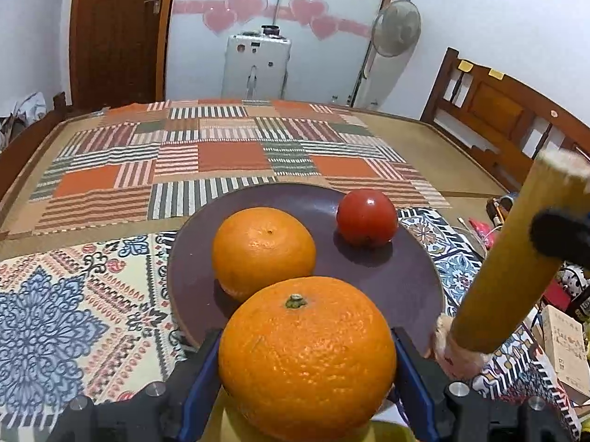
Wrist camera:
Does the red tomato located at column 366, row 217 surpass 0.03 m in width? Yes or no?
Yes.
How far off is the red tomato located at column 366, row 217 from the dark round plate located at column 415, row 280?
0.062 m.
